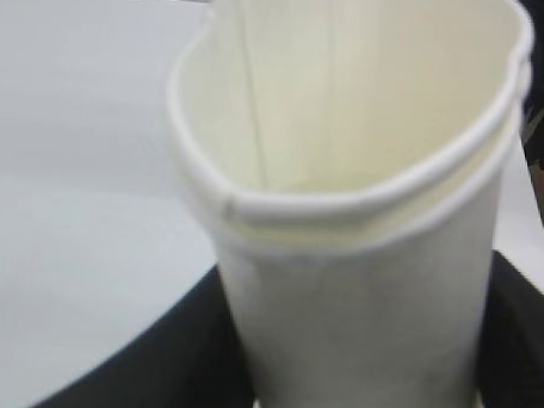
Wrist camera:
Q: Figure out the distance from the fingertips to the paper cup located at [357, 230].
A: Looks like 2.1in.
